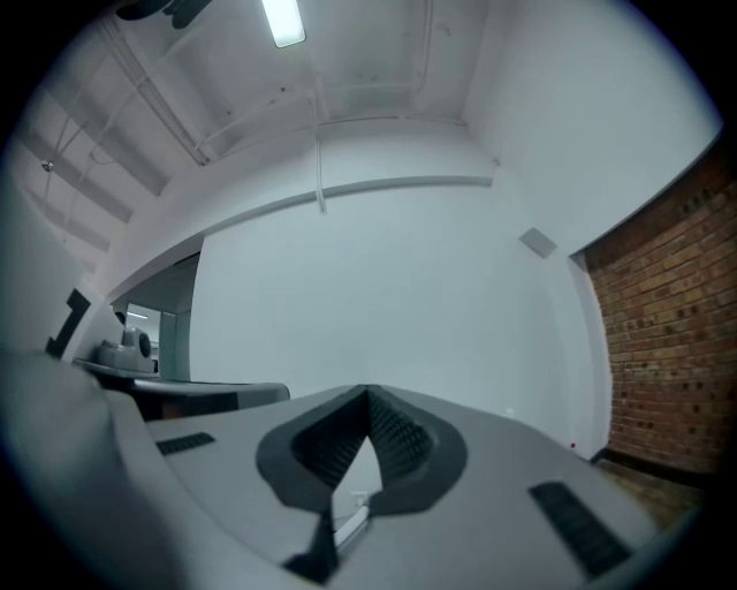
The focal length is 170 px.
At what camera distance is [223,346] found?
31.93 inches

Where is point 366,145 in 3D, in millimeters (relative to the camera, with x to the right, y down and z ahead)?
(-22, -1212, 1121)

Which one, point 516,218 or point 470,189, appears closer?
point 516,218

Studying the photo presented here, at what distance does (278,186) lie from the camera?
3.445ft

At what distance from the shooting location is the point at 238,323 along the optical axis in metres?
0.843

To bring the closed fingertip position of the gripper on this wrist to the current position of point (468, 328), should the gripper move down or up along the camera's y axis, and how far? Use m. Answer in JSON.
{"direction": "down", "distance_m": 0.095}

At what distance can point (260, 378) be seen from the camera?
0.760 m

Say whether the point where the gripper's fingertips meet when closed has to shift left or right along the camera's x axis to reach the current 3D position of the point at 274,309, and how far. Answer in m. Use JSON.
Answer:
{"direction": "left", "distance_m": 0.494}

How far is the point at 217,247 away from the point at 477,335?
68.71 inches

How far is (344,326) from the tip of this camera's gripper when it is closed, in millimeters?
720

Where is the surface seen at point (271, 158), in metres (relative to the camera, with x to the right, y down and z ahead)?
(-0.874, -1.247, 1.179)

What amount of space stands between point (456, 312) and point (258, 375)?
1.049 metres

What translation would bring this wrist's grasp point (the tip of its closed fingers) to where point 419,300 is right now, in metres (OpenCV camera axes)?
(0.251, -0.045, 0.723)

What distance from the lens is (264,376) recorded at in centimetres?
76.3

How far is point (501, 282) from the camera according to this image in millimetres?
830

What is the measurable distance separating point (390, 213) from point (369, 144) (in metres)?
0.745

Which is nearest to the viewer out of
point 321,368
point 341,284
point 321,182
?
point 321,368

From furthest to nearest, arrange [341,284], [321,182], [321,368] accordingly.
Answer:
[321,182] > [341,284] > [321,368]

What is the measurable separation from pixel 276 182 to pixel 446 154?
1.308m

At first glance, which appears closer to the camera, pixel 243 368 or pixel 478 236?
pixel 243 368

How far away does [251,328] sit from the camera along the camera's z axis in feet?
2.727

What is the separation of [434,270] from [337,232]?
22.76 inches

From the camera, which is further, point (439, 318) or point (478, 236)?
point (478, 236)

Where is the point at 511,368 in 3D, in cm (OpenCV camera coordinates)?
(72.2, 35.3, 70.5)

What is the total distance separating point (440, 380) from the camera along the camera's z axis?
0.722 m

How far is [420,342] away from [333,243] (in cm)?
69.4

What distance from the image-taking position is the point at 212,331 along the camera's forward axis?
0.838m
